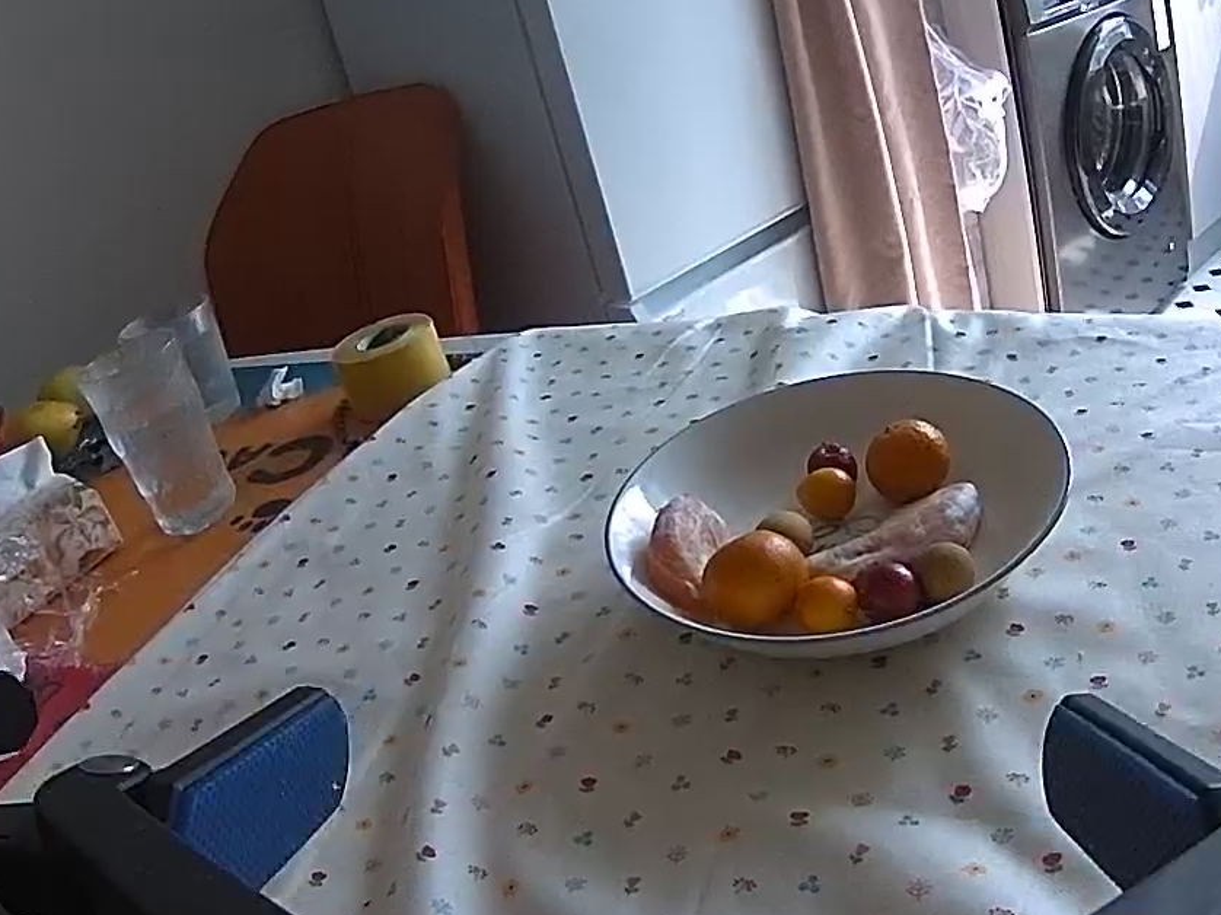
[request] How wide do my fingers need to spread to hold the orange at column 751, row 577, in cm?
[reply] I'd put it at 3.7 centimeters.
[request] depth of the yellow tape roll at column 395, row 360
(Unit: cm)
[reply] Looks like 75.2 centimeters.
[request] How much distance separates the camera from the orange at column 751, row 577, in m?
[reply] About 0.434 meters.
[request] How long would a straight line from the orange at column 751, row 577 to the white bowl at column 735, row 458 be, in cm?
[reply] They're about 12.0 centimeters apart.
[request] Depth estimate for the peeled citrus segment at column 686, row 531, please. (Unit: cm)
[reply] Estimated at 47.6 centimeters.
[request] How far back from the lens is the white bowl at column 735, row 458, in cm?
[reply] Roughly 54.5 centimeters from the viewpoint.
